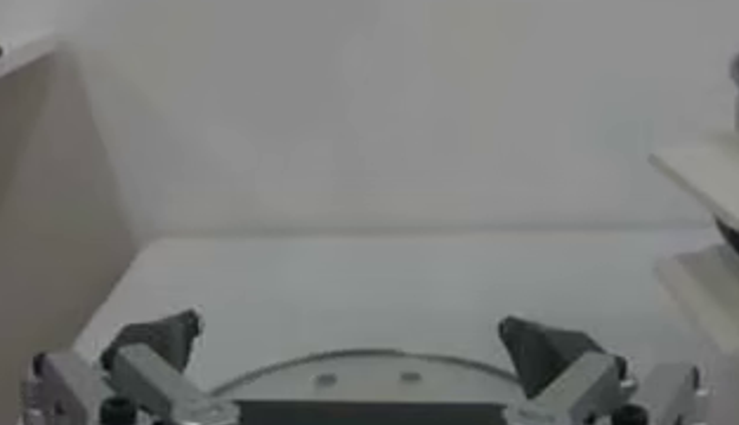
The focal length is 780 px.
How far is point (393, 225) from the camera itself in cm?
73.5

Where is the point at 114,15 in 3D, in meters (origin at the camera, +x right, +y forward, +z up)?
(-0.233, 0.684, 0.180)

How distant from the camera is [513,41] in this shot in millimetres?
673

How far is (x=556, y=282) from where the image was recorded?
25.00 inches

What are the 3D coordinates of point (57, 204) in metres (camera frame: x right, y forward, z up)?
(-0.309, 0.754, 0.008)

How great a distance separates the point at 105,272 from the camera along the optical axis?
2.550 feet

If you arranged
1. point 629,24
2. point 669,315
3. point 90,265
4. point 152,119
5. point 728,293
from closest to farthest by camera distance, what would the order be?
point 728,293 < point 669,315 < point 629,24 < point 152,119 < point 90,265

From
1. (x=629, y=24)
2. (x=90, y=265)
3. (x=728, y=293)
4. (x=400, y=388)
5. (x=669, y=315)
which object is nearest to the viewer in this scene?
(x=728, y=293)

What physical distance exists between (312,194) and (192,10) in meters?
0.202

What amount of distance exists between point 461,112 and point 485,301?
17.7 centimetres

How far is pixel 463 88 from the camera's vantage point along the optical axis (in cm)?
68.9

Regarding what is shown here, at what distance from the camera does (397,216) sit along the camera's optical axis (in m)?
0.732

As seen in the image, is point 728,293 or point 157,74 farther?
point 157,74

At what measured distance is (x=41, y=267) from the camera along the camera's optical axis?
781mm

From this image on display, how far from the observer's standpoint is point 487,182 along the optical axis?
71.8 cm

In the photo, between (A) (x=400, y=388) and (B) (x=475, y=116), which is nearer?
(A) (x=400, y=388)

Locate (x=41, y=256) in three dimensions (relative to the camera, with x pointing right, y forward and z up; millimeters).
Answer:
(-334, 776, -44)

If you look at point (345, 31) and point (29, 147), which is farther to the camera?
point (29, 147)

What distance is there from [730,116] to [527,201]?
188 mm

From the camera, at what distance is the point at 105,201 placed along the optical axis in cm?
75.0

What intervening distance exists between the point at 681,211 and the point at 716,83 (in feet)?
0.384

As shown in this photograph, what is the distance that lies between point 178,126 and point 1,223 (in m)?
0.218

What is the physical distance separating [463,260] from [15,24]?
462 millimetres
